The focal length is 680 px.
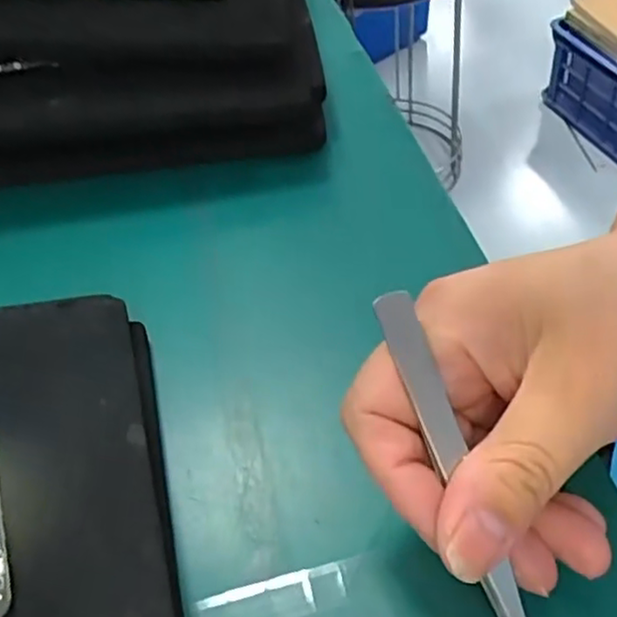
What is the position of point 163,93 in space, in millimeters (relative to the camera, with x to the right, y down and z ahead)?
(-67, -100, 324)

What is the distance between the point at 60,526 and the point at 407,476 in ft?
0.329

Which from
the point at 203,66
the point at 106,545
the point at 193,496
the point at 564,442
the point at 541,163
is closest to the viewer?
the point at 564,442

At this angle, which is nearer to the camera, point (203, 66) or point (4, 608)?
point (4, 608)

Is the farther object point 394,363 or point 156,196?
point 156,196

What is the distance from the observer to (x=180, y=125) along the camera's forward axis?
328 mm

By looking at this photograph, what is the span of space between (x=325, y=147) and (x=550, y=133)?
4.289 ft

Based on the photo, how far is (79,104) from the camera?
32.4 centimetres

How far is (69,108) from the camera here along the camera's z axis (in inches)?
12.70

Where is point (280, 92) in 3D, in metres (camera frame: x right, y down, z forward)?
(-0.013, -0.102, 0.328)

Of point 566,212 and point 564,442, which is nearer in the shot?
point 564,442

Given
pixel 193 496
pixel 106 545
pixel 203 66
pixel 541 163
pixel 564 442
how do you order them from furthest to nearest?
1. pixel 541 163
2. pixel 203 66
3. pixel 193 496
4. pixel 106 545
5. pixel 564 442

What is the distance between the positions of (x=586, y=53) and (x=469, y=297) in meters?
1.395

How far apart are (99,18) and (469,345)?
0.841ft

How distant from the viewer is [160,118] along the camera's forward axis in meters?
0.325

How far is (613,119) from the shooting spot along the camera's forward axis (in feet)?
4.527

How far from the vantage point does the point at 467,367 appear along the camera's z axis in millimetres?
183

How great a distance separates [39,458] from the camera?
21.1cm

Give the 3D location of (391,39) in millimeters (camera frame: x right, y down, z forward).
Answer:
(182, -585, 1505)

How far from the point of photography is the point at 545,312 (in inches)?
7.08

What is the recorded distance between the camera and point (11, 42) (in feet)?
1.066

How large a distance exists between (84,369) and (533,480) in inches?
6.00

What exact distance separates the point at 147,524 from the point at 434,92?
174.6cm
